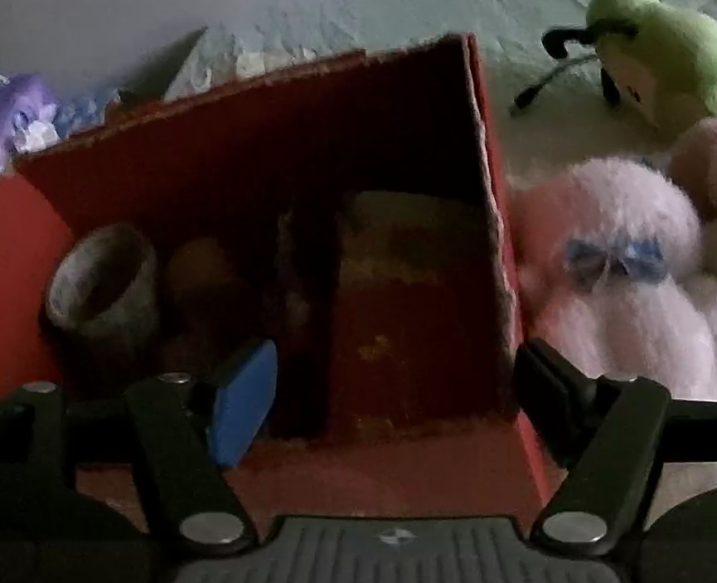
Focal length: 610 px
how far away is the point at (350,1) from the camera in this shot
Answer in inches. 22.5 inches.
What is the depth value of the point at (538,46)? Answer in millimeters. 435 millimeters.
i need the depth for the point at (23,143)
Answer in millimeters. 566 millimeters.
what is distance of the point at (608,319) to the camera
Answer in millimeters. 196 millimeters.
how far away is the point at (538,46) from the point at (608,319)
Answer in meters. 0.315 meters.
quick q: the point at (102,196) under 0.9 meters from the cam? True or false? True.
